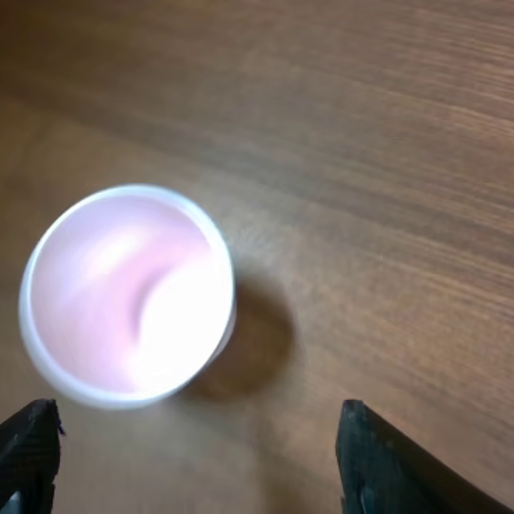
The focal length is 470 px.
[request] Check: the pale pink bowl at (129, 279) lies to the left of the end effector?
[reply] yes
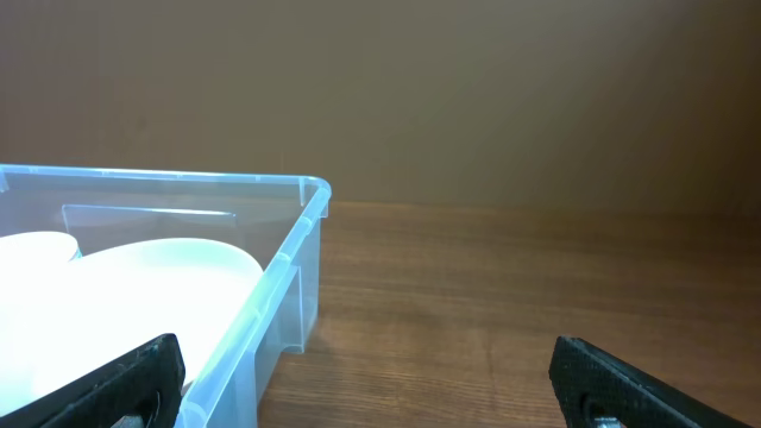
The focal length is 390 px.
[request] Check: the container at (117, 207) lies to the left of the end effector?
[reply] yes
